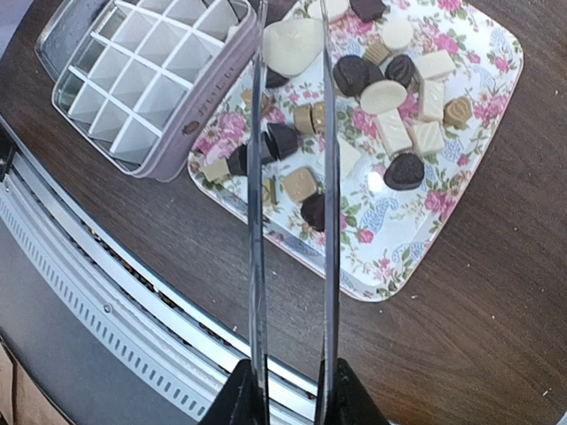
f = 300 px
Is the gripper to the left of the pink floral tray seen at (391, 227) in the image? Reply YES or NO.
YES
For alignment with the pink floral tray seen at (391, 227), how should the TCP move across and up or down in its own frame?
Shift 3.3 inches right and 0.9 inches down.
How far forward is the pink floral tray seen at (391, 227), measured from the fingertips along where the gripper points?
Estimated 6.0 inches.
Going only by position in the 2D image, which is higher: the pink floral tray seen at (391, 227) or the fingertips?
In the 2D image, the pink floral tray seen at (391, 227) appears higher than the fingertips.
